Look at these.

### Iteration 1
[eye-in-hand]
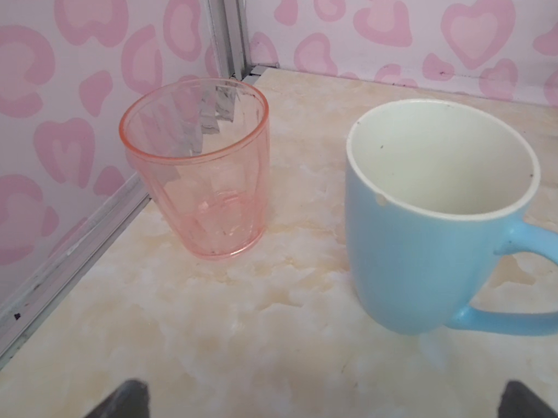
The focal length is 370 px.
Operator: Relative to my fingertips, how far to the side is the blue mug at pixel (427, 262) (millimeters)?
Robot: right by 47 mm

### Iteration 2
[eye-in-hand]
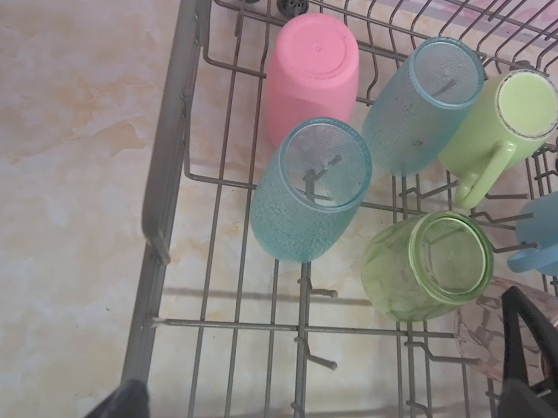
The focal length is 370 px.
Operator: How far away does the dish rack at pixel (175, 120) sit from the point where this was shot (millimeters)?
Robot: 141 mm
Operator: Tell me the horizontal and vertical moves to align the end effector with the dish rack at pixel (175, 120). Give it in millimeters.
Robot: left by 53 mm, up by 48 mm

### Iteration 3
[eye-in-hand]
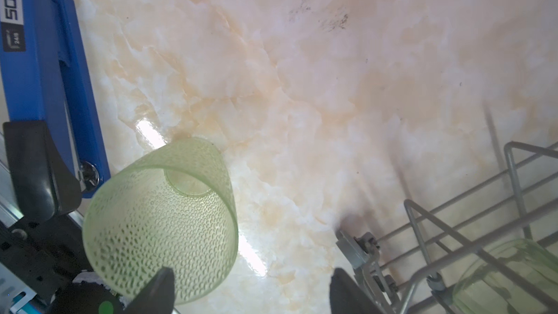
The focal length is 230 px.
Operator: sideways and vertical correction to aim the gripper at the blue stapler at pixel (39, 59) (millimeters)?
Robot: left by 129 mm, up by 69 mm
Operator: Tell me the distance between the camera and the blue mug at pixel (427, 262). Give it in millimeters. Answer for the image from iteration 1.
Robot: 153 mm
